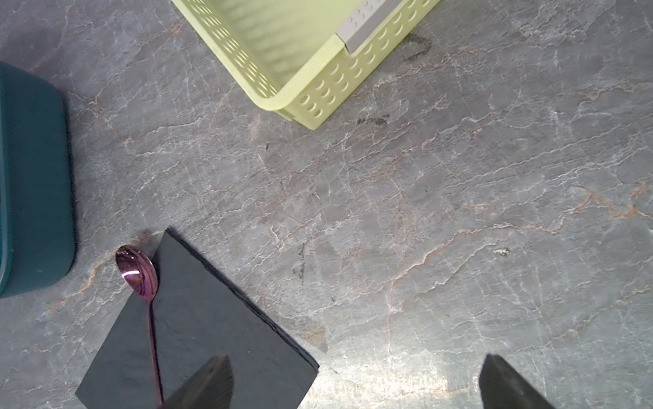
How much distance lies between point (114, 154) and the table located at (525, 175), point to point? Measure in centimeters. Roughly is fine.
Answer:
41
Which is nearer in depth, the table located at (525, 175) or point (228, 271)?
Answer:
table located at (525, 175)
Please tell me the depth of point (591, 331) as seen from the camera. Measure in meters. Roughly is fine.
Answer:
0.20
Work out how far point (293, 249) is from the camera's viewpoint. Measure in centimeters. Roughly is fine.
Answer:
28
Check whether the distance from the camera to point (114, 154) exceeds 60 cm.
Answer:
No
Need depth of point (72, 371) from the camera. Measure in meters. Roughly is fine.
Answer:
0.36
